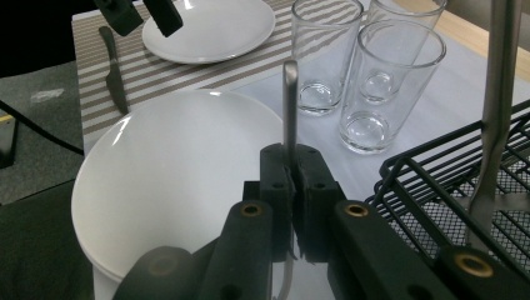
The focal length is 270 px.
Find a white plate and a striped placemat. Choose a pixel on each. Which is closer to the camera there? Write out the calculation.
White plate: pixel (229, 25), depth ≈ 43.3 cm
Striped placemat: pixel (155, 76), depth ≈ 36.6 cm
Depths: 36.6 < 43.3
Closer: striped placemat
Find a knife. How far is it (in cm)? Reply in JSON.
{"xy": [115, 81], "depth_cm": 35.9}
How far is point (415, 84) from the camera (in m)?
0.196
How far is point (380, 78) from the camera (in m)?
0.199
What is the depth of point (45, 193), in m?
0.390
